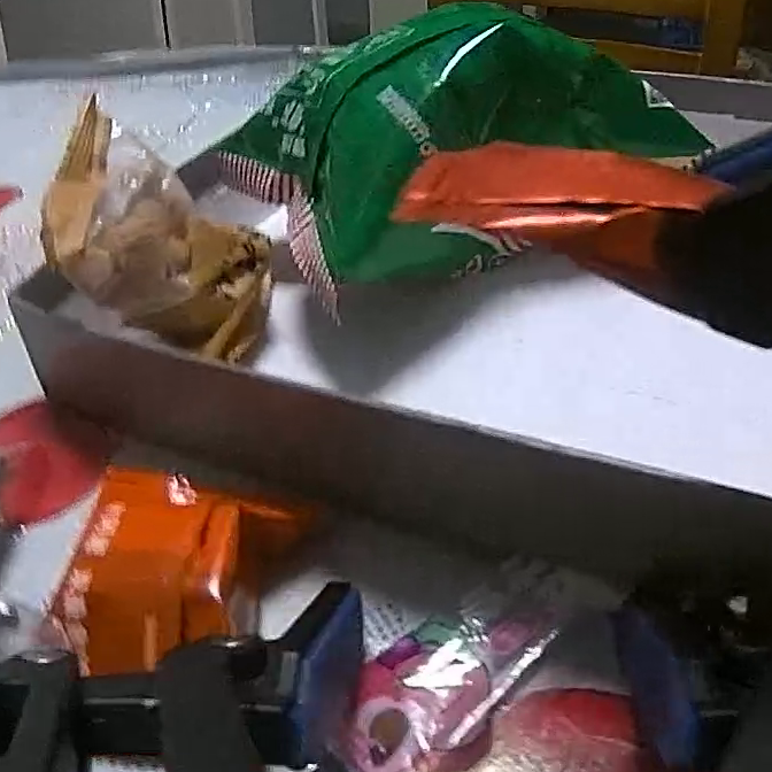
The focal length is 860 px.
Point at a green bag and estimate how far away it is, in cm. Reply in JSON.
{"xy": [464, 76], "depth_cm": 21.7}
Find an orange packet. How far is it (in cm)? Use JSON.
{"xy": [170, 558], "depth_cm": 15.5}
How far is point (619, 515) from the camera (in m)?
0.158
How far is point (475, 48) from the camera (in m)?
0.218
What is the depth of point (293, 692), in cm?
9.9
